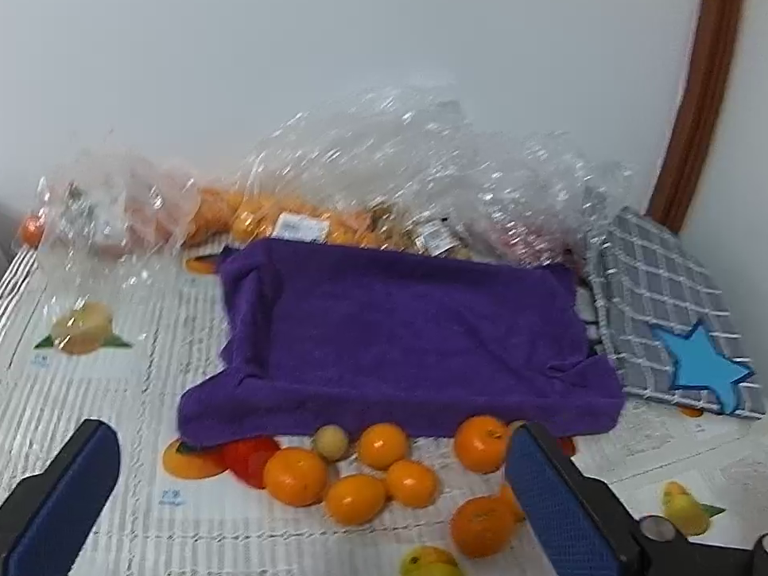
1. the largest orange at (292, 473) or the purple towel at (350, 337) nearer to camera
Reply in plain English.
The largest orange is closer to the camera.
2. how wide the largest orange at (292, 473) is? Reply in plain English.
Best guess: 4.0cm.
